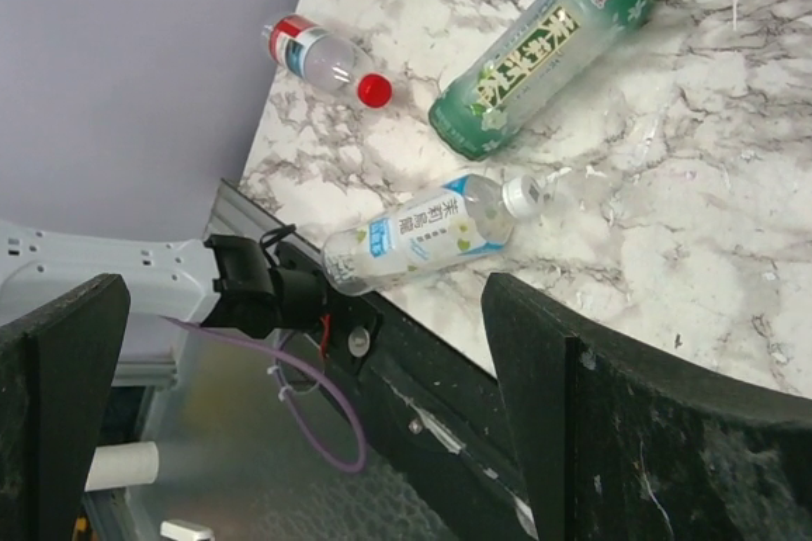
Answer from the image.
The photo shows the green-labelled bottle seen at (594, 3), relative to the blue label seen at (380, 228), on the right.
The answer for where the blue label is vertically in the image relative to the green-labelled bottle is down.
